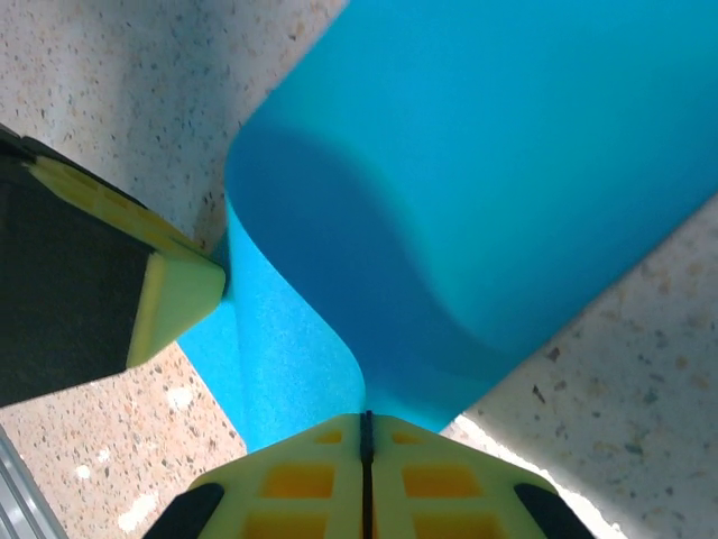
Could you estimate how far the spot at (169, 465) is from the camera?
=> around 179 mm
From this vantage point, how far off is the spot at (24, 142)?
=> around 122 mm
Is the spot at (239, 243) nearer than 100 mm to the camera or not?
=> no
